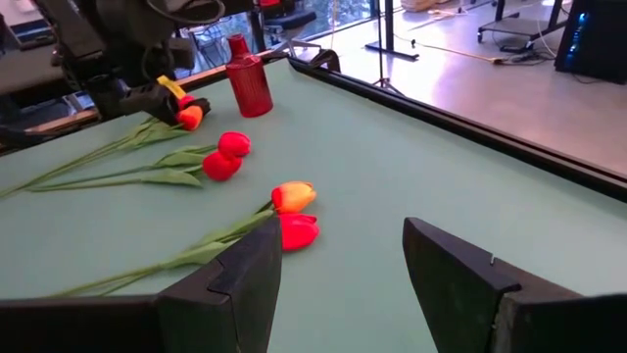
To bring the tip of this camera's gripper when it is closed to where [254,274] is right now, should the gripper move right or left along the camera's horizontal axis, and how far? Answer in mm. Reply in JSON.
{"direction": "left", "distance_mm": 25}

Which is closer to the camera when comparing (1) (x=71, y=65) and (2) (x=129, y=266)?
(2) (x=129, y=266)

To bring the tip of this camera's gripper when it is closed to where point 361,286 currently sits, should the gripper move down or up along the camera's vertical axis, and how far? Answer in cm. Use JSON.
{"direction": "down", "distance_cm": 7.0}

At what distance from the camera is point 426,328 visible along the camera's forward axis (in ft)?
0.722

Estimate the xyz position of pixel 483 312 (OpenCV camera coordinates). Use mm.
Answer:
(33, 28, 64)

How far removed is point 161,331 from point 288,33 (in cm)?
380.4

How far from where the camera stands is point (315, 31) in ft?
12.344

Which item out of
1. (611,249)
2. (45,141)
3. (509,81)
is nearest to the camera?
(611,249)

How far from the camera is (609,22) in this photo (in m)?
2.071

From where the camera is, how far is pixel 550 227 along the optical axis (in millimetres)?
270

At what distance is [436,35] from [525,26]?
86.4 cm

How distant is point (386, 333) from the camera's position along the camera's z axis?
221mm

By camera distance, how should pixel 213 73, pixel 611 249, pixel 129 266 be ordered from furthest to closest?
pixel 213 73
pixel 129 266
pixel 611 249

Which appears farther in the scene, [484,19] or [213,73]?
[484,19]

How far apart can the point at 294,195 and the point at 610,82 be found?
2.820 meters

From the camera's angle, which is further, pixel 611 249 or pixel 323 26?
pixel 323 26

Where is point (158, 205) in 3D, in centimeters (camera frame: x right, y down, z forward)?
(-19.6, 3.5, 38.3)

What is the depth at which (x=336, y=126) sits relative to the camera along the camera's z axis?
1.558ft

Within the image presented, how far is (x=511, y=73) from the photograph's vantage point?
2529 millimetres

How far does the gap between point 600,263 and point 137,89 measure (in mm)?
544

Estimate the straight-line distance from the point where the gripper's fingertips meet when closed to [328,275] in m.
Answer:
0.171

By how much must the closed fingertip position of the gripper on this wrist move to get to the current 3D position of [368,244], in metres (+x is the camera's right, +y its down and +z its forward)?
(0.034, 0.043, 0.178)

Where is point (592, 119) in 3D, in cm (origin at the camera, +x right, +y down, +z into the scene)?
(161.5, -33.9, 186.5)

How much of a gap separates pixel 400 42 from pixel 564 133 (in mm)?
2179

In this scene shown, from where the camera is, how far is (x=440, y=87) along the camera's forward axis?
8.233ft

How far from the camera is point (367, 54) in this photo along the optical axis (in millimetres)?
3423

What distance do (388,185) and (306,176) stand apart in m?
0.099
